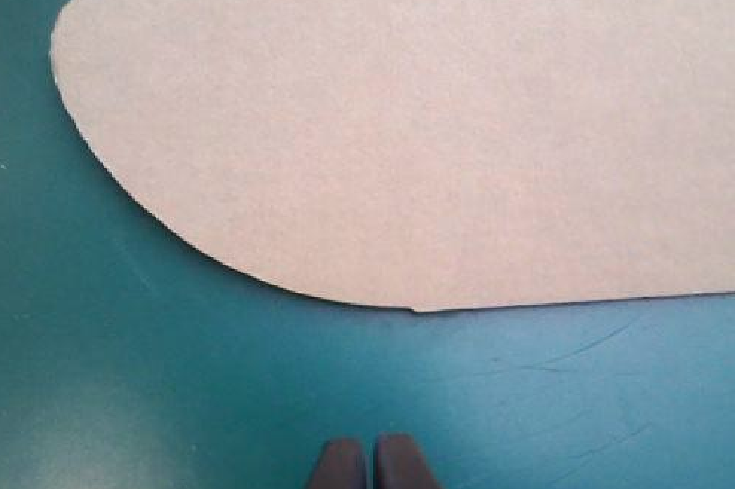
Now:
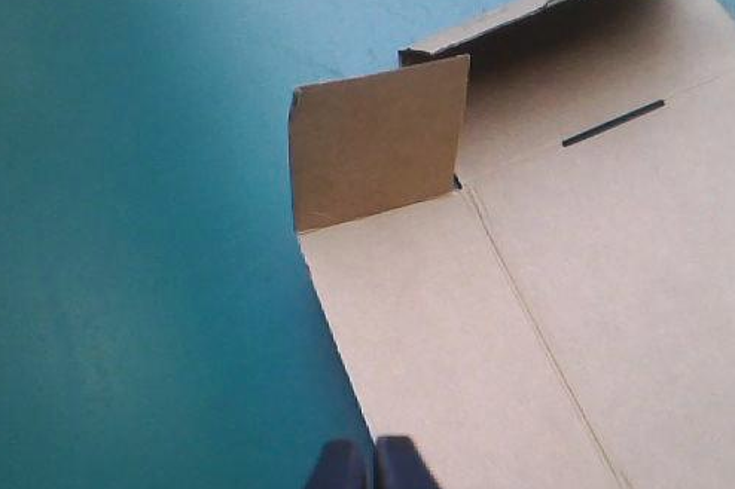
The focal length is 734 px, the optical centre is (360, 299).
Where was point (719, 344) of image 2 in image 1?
out of view
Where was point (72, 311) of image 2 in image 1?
out of view
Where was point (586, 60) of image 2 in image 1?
out of view
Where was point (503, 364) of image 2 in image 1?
out of view
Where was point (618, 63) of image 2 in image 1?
out of view
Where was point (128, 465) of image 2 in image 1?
out of view
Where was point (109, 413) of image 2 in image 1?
out of view
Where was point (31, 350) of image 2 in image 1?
out of view
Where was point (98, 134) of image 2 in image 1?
out of view
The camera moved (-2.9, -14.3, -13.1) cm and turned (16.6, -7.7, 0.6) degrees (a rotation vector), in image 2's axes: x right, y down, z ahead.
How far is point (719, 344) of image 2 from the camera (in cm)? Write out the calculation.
Match in image 1: out of view, so can't triangulate
Estimated depth ~ 35.5 cm
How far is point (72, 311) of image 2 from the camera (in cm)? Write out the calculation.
Match in image 1: out of view, so can't triangulate
Estimated depth ~ 41.8 cm
